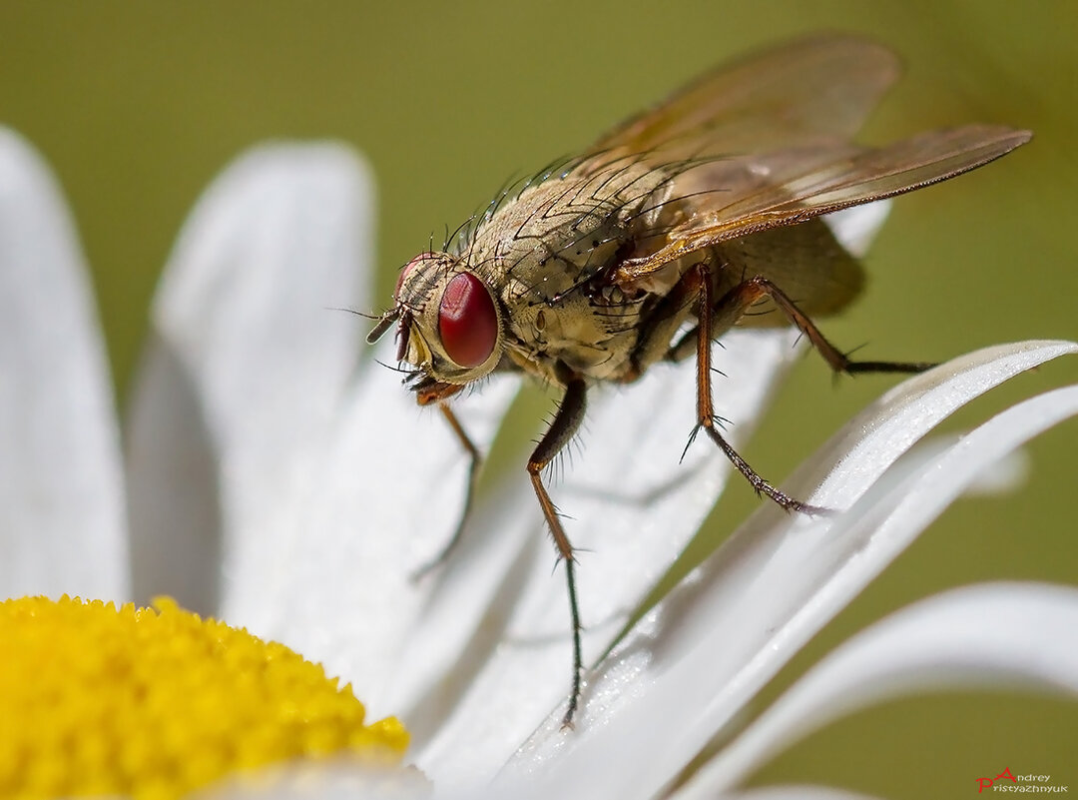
Along the viewing direction, how far away is the spot at pixel (320, 393)? Answer: About 3.8 centimeters from the camera.
is the white petal at (245, 368) closer than 1.7 centimeters to the camera
Write 1 for yes and 0 for no. Answer: 0
Is the fly less than 2 centimeters away from where the picture was taken? Write 1 for yes and 0 for no. Answer: 0
Say the depth of the spot at pixel (610, 536). Answer: 3.4 centimeters.
Say how far the white petal at (245, 368) is from the fly at (670, 246). Answer: About 1.0 centimeters apart.
Tell me the distance from the viewpoint to the spot at pixel (659, 50). Answer: About 5.0 centimeters from the camera.
